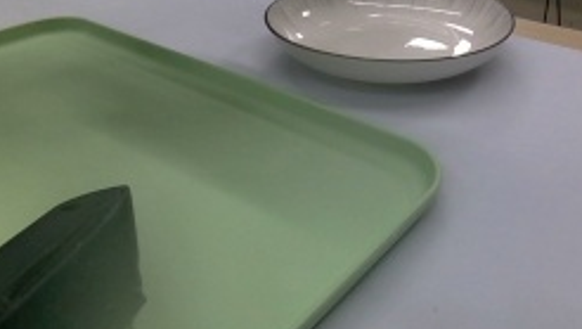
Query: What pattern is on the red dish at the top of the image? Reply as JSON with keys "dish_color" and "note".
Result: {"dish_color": "white", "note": "The dish isn't red; it's white with a dark rim and faint lines radiating on the inside."}
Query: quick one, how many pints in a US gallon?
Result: 8 pints
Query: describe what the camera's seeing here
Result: A light green tray with a raised rim sits on a pale table near a shallow white dish with a dark rim, with a dark green object poking in at the lower left.
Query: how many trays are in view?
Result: There is one tray.
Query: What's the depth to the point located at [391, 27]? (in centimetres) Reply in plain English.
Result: The picture puts the point located at [391, 27] at a depth of 41.5 cm.
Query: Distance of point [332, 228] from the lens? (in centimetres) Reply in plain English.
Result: The camera sees point [332, 228] at a depth of 22.6 cm.
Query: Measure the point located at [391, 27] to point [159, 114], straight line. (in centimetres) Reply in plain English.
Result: A string stretched from the point located at [391, 27] to point [159, 114] would measure 20.5 cm.
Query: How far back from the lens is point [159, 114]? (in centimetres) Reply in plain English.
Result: In this image, the depth of point [159, 114] is roughly 31.8 cm.
